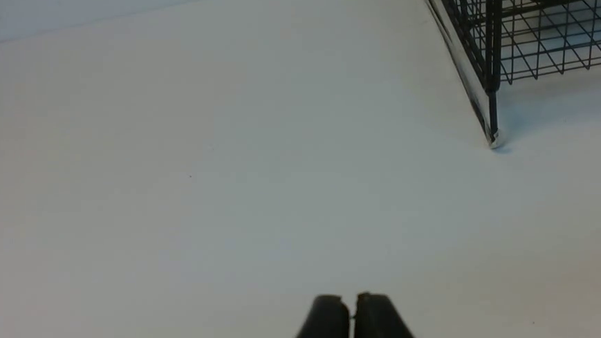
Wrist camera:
- I'd like the distance from the camera to pixel (96, 332).
- about 0.313 metres
- I'd like the distance from the camera to pixel (507, 283).
- about 0.283 metres
- I'd like the distance from the camera to pixel (514, 130).
- about 0.362 metres
- I'd like the distance from the camera to pixel (68, 30).
- about 0.588 metres
- I'd like the distance from the camera to pixel (209, 47).
- about 0.513 metres
- I'd like the distance from the camera to pixel (1, 190).
- about 0.419 metres
- So how far is pixel (209, 47) from pixel (514, 130)?
- about 0.260 metres
- How far away from the viewer does pixel (84, 70) sit?
- about 0.524 metres
